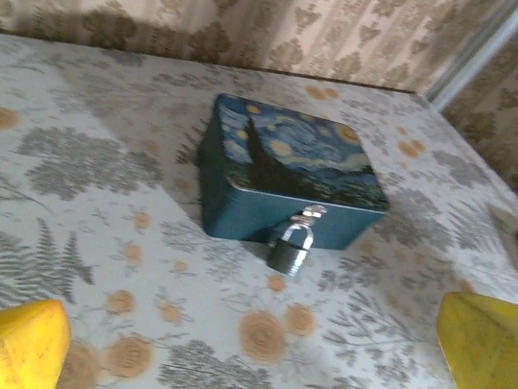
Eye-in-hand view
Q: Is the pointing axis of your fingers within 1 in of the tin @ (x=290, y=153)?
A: no
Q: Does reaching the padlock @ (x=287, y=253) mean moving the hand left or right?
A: right
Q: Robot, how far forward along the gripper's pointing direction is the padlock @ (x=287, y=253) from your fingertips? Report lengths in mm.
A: about 211 mm
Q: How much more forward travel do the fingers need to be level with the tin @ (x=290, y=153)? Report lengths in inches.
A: about 10.4 in
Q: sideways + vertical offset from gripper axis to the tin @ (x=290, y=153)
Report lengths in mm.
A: right 40 mm and down 64 mm
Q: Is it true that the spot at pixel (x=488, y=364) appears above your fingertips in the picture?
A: no
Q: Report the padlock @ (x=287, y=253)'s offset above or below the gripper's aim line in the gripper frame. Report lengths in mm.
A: down 140 mm
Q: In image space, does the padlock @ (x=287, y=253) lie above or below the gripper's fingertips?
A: above
